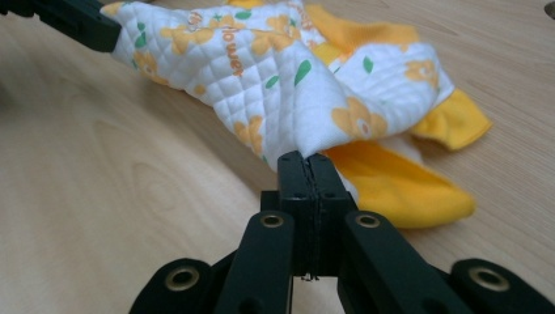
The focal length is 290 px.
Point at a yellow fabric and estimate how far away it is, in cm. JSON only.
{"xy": [456, 123], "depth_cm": 18.4}
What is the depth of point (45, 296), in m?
0.140
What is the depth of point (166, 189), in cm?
17.3
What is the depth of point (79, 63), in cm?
25.3
